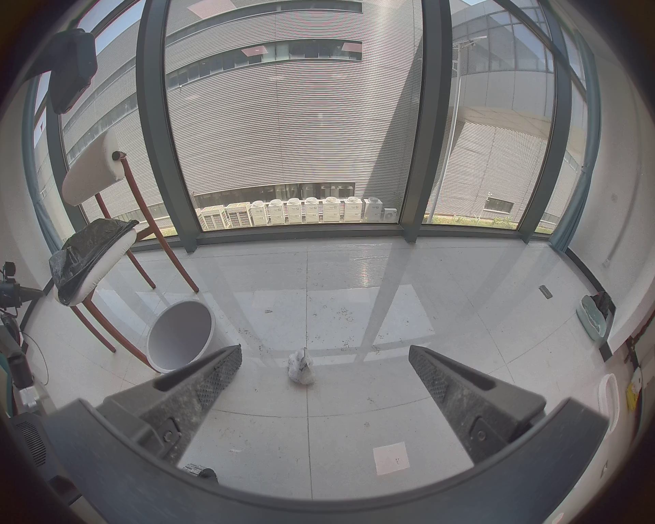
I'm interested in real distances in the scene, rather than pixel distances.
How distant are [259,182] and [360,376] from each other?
1112 mm

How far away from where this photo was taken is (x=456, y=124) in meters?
0.754

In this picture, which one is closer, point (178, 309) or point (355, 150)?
point (178, 309)

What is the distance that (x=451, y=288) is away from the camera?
33.75 inches

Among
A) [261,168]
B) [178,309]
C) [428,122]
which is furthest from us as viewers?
[261,168]

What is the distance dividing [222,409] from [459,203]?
180.1cm

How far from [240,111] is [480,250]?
1860 mm

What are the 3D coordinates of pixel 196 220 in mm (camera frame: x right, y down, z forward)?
(-929, -301, 1066)

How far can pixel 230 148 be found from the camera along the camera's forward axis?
815 mm

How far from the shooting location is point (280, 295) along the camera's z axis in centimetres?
83.9

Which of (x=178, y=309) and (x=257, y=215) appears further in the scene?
(x=257, y=215)

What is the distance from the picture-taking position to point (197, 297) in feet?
2.633

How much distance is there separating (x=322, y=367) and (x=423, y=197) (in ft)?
3.356

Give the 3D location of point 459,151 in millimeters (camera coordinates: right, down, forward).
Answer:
(863, -724, 866)

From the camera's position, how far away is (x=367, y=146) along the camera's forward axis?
87.9 cm

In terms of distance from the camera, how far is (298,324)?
2.380 ft

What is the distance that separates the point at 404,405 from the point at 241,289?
87.6cm

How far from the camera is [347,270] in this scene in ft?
3.192

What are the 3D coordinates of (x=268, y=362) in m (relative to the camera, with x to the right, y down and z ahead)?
(-0.220, 0.375, 0.596)

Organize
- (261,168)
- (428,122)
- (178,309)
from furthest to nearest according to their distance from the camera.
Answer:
(261,168)
(428,122)
(178,309)

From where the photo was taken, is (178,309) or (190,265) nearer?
(178,309)

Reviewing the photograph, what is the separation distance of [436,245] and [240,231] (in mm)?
1407

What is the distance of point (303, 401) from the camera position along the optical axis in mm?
497
